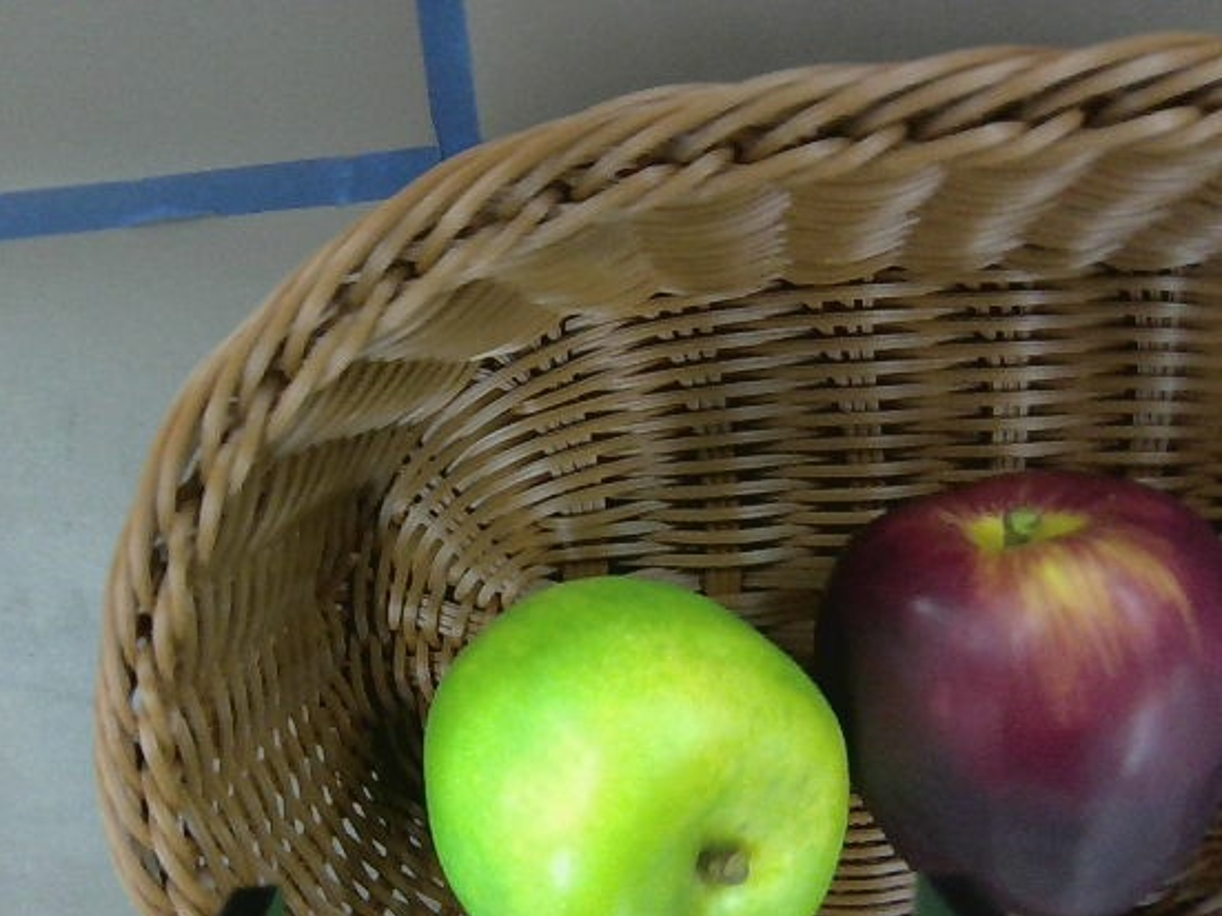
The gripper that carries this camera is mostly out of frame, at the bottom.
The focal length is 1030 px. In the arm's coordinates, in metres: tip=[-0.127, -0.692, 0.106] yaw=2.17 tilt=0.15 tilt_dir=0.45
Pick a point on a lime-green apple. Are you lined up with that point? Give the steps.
Lime-green apple: at (568, 697)
Spot straight below the gripper: (573, 660)
Offset right in the picture: about -0.003 m
Offset up in the picture: about 0.019 m (as if seen from straight overhead; perspective puts the point's pixel below the landing spot)
Picture right, in the arm's axes = (cos(yaw), sin(yaw)) = (cos(2.17), sin(2.17)) = (-0.564, 0.826)
Picture up, in the arm's axes = (-sin(yaw), cos(yaw)) = (-0.826, -0.564)
Move = offset right * picture right + offset up * picture up = -0.003 * (-0.564, 0.826) + 0.019 * (-0.826, -0.564) = (-0.014, -0.013) m
Goal = tip + move = (-0.127, -0.692) + (-0.014, -0.013) = (-0.141, -0.705) m
Distance to move = sqrt((-0.014)^2 + (-0.013)^2) = 0.019 m
Lined up (within 0.02 m)? 0.019 < 0.02, so yes
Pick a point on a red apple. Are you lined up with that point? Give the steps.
Red apple: at (1023, 622)
Spot straight below the gripper: (573, 660)
Offset right in the picture: about 0.079 m
Offset up in the picture: about 0.032 m
Picture right, in the arm's axes = (cos(yaw), sin(yaw)) = (cos(2.17), sin(2.17)) = (-0.564, 0.826)
Picture up, in the arm's axes = (-sin(yaw), cos(yaw)) = (-0.826, -0.564)
Move = offset right * picture right + offset up * picture up = 0.079 * (-0.564, 0.826) + 0.032 * (-0.826, -0.564) = (-0.071, 0.047) m
Goal = tip + move = (-0.127, -0.692) + (-0.071, 0.047) = (-0.198, -0.645) m
Distance to move = sqrt((-0.071)^2 + 0.047^2) = 0.085 m
Lined up (within 0.02 m)? 0.085 >= 0.02, so no
